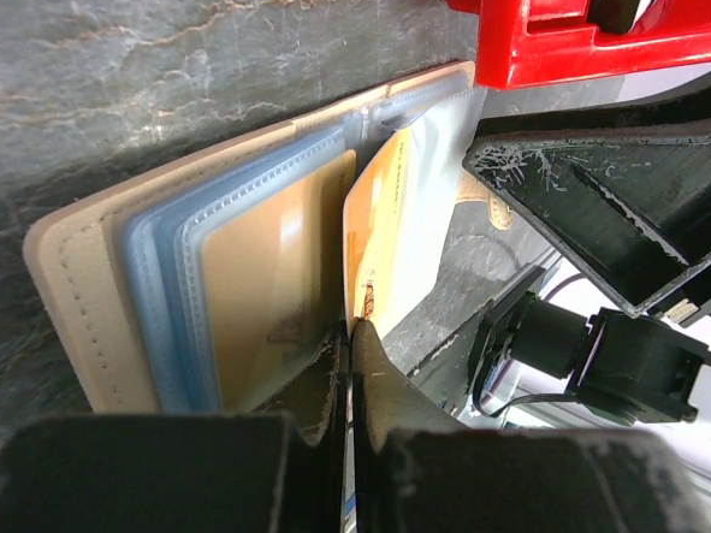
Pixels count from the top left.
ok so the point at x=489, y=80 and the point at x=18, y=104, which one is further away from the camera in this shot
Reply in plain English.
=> The point at x=489, y=80, I'd say.
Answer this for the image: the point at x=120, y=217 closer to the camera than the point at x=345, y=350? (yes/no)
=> Yes.
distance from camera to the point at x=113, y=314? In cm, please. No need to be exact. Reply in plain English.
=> Approximately 8 centimeters.
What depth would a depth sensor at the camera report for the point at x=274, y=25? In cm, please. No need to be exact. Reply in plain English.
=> The point at x=274, y=25 sits about 9 centimeters away.
